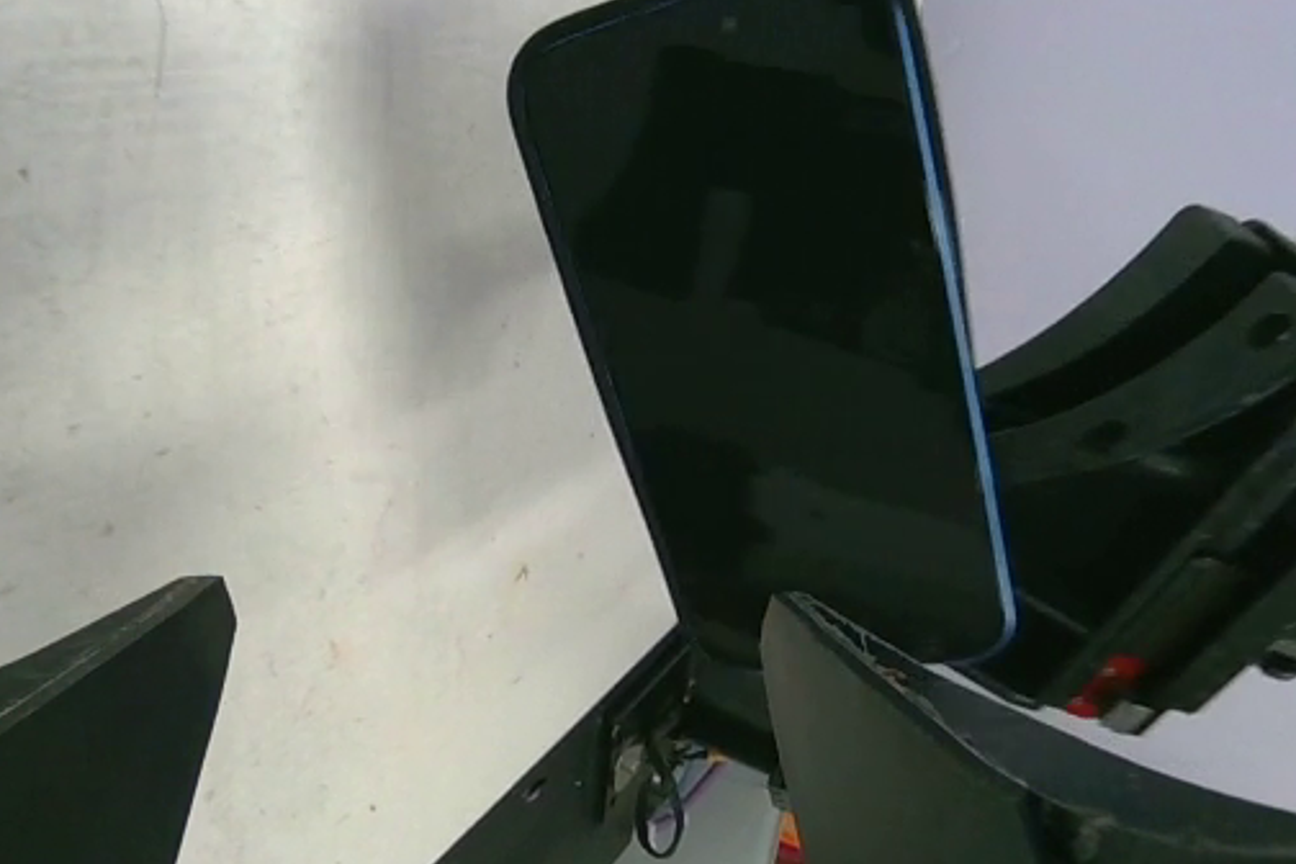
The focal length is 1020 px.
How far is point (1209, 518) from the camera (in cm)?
18.6
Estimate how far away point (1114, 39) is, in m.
0.604
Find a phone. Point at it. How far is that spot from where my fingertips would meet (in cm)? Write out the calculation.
Where the fingertips would meet: pixel (493, 606), depth ~ 14.9 cm
Phone: pixel (765, 302), depth ~ 19.5 cm
Forward = object depth - fingertip depth = 19.5 - 14.9 = 4.6 cm
Right of the fingertips ~ 5.1 cm
Down from the fingertips ~ -5.3 cm
Straight-line distance = sqrt(forward**2 + right**2 + down**2) = sqrt(4.6**2 + 5.1**2 + (-5.3)**2) = 8.7 cm
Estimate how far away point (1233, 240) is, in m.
0.198
